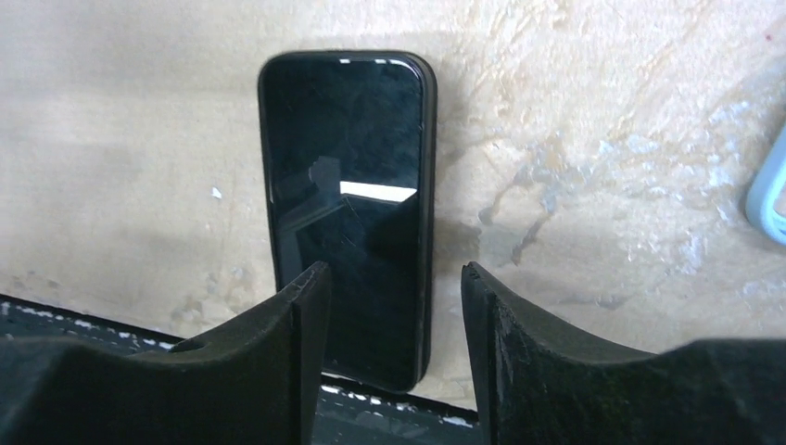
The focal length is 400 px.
(1) Align with the phone @ [348, 102]: left or right?
A) right
B) left
Solution: B
(2) Along the gripper's forward direction, how far do the fingertips have left to the phone @ [348, 102]?
A) 5.0 centimeters
B) 1.0 centimeters
C) 10.9 centimeters
D) 2.3 centimeters
Solution: A
